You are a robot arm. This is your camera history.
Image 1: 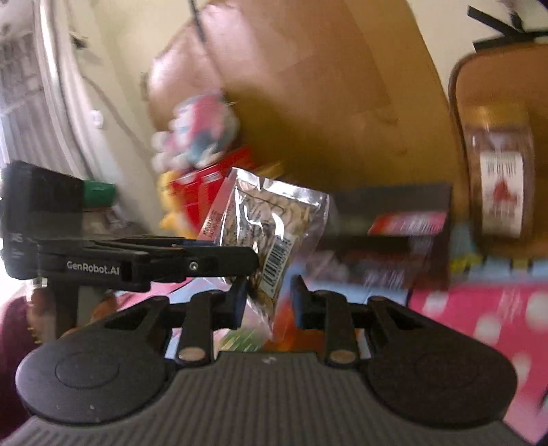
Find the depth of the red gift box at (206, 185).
About 0.49 m.

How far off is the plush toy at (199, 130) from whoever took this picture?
About 0.47 m.

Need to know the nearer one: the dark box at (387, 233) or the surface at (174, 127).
The dark box at (387, 233).

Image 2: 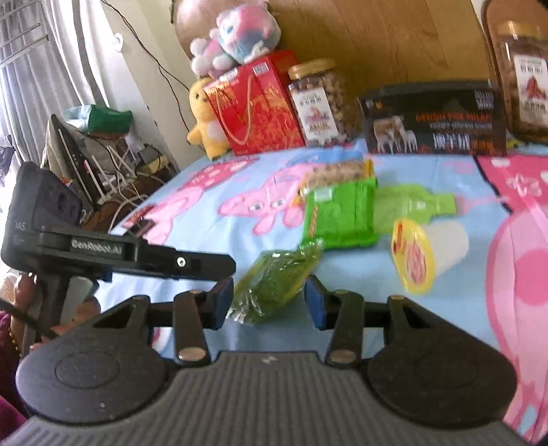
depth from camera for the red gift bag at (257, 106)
About 0.48 m.

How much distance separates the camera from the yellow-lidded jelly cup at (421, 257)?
About 0.13 m.

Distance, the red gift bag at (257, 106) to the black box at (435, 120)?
About 0.34 m.

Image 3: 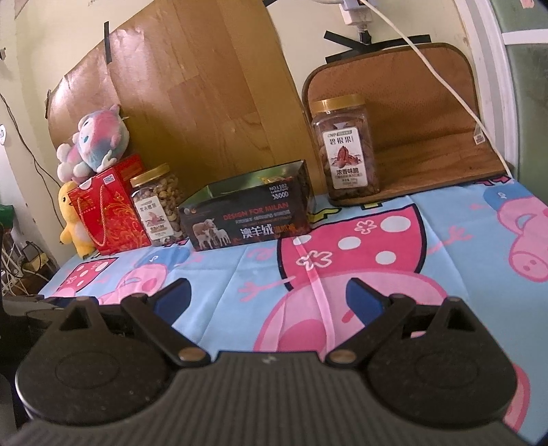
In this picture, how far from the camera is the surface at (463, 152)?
About 0.38 m.

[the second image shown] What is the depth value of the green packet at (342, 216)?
About 0.20 m.

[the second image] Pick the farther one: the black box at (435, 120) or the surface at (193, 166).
The surface at (193, 166).

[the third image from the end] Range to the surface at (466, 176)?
About 0.31 m.

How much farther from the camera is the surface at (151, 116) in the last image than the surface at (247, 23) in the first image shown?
0.14 m.

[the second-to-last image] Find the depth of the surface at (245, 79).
About 0.45 m.

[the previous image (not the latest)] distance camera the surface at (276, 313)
About 0.18 m.

